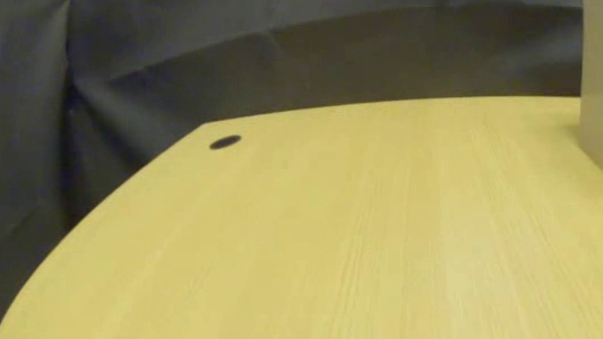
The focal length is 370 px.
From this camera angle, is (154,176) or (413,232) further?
(154,176)

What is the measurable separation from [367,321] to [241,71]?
2.276 feet

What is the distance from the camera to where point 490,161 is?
0.398 meters

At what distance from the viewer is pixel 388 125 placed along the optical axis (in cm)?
58.3

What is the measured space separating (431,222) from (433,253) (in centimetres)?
5.0

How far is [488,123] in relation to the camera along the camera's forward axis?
1.674ft

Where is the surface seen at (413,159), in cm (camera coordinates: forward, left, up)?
(44.4, -14.1, 1.5)

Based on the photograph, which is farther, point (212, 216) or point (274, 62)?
point (274, 62)

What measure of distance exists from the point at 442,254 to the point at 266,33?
648 mm

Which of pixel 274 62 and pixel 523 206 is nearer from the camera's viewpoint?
pixel 523 206

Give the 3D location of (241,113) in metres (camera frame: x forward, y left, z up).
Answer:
(0.843, 0.148, 0.146)

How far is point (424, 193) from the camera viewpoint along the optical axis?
363mm

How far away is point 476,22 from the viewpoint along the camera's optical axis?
580 mm

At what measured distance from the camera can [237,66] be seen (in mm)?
785

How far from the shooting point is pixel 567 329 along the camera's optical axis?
0.527 ft

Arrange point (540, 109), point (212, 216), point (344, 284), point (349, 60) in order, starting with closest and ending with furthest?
point (344, 284)
point (212, 216)
point (540, 109)
point (349, 60)

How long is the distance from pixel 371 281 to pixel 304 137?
0.390 m

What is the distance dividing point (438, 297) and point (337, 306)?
0.245ft

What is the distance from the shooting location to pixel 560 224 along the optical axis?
256 mm

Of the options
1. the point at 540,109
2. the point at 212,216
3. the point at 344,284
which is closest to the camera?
the point at 344,284

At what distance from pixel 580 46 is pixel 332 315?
0.687 metres

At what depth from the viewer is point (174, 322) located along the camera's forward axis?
0.917 feet

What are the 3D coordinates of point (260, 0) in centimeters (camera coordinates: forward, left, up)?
(70.2, 12.3, 39.9)
